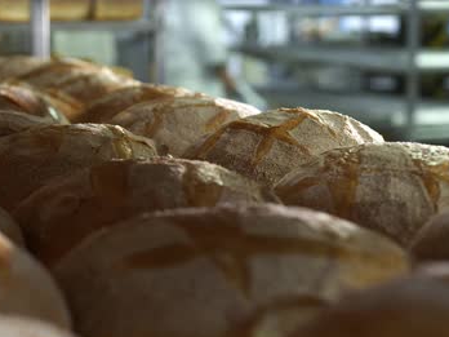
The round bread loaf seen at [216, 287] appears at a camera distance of 101.9cm.
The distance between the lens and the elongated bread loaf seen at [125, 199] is 121.6cm.
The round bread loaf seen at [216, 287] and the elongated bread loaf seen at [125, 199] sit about 21.6cm from each other.
